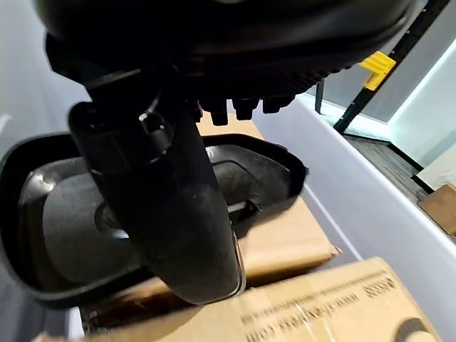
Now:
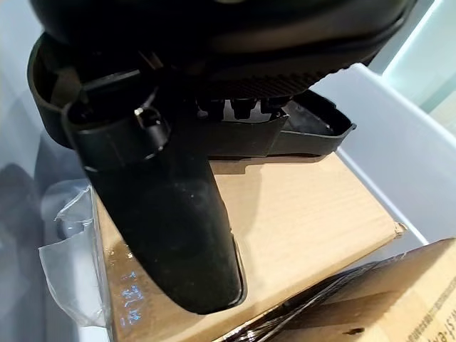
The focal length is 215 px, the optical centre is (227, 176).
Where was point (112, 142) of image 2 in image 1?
on the gripper
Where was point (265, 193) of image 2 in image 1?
hidden
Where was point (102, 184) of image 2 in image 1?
on the gripper
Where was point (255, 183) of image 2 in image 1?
hidden
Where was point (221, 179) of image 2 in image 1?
hidden
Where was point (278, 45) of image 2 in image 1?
on the gripper
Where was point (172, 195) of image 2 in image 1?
on the gripper
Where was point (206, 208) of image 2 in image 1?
on the gripper
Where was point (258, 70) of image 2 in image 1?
on the gripper
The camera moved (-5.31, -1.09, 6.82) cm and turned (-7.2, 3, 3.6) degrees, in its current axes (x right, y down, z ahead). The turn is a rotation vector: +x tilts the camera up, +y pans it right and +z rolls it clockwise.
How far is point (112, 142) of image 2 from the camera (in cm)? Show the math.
Same point in image 1: it moves with the camera, so can't triangulate
Estimated depth ≈ 4.9 cm
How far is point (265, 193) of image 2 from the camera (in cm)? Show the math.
Same point in image 1: hidden, so can't triangulate
Estimated depth ≈ 15.0 cm
